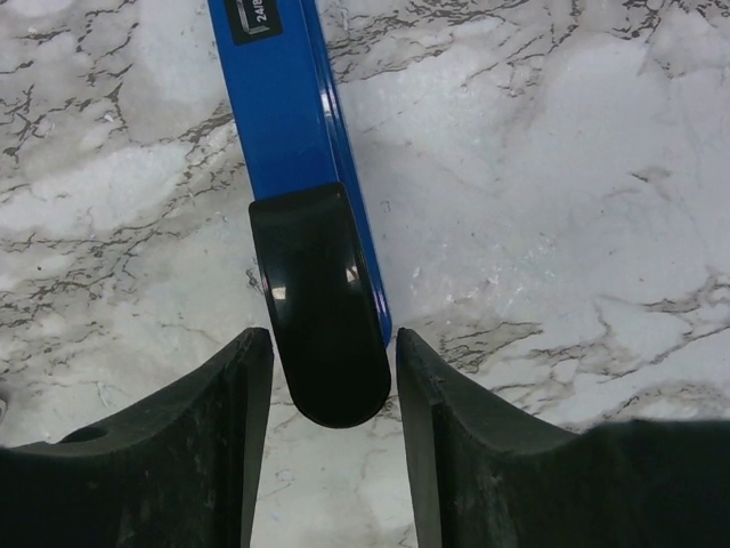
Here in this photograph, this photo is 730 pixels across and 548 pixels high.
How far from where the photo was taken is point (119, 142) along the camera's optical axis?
168 mm

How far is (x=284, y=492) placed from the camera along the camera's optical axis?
205 mm

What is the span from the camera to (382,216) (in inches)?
7.03

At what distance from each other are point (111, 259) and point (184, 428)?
0.12 meters

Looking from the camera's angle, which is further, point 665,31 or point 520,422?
point 665,31

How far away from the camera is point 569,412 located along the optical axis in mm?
201

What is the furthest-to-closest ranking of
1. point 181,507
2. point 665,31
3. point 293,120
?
point 665,31 > point 293,120 > point 181,507

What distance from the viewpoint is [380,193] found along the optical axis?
177 millimetres

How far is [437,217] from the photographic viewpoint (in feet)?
0.59

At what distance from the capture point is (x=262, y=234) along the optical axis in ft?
0.41

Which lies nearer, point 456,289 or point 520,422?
point 520,422

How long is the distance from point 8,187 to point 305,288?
0.409 feet

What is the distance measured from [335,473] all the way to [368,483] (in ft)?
0.05

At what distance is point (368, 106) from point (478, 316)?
0.285 feet

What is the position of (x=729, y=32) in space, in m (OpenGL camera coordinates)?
(0.122, 0.081, -0.169)

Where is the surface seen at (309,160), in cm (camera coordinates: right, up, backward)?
(-1.4, 3.0, -12.9)

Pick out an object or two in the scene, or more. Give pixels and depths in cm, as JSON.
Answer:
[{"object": "blue stapler", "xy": [291, 103], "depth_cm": 12.7}]

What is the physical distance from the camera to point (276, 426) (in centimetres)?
19.7
